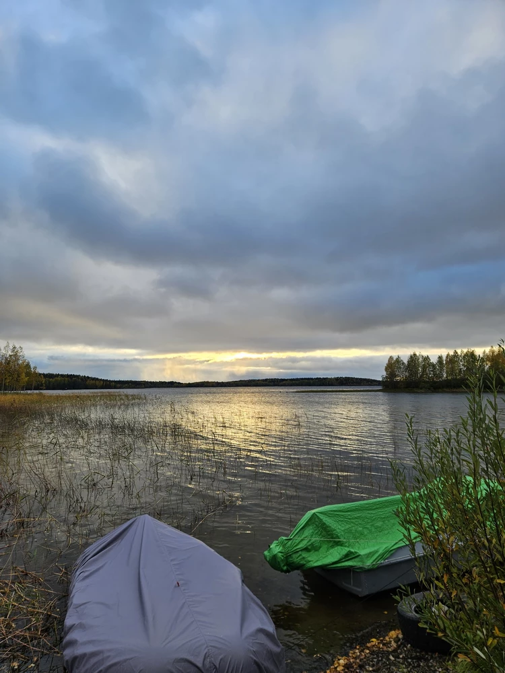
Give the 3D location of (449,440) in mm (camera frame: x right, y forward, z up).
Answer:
(1876, 3588, -991)

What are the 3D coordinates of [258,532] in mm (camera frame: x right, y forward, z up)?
(153, 10039, -5214)

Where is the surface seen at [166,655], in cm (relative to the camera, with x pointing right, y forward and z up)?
(-84, 368, -311)

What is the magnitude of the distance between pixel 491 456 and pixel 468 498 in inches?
16.5

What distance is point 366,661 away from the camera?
507cm

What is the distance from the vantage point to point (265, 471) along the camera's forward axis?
16.0 m

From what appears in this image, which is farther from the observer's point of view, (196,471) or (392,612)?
(196,471)

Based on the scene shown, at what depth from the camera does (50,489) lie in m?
12.5

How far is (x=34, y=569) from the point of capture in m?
7.79

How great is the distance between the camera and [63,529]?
9742mm

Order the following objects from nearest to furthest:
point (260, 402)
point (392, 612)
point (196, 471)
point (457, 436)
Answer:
1. point (457, 436)
2. point (392, 612)
3. point (196, 471)
4. point (260, 402)

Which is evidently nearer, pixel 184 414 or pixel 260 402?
pixel 184 414

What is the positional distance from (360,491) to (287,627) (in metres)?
7.87

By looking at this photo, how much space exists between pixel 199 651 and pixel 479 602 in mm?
2716

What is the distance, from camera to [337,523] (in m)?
7.22

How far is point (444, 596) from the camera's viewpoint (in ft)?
9.97

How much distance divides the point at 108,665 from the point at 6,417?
28812 mm

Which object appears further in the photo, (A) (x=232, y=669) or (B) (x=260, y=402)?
(B) (x=260, y=402)

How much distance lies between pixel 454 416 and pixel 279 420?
59.8 ft

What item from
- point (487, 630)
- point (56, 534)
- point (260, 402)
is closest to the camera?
point (487, 630)

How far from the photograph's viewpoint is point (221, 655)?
378cm

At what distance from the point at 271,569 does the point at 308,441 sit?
15.3m

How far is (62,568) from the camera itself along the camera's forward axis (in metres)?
7.36
